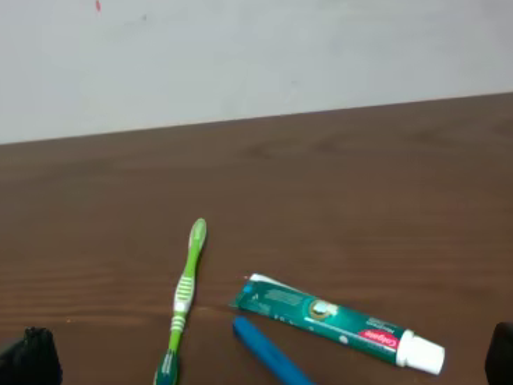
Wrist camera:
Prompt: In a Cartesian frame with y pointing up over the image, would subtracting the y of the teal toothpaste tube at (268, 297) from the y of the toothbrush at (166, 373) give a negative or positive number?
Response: negative

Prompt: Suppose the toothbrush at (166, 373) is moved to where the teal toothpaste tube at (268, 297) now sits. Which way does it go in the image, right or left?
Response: right

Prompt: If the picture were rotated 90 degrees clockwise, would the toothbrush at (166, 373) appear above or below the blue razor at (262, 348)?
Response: above

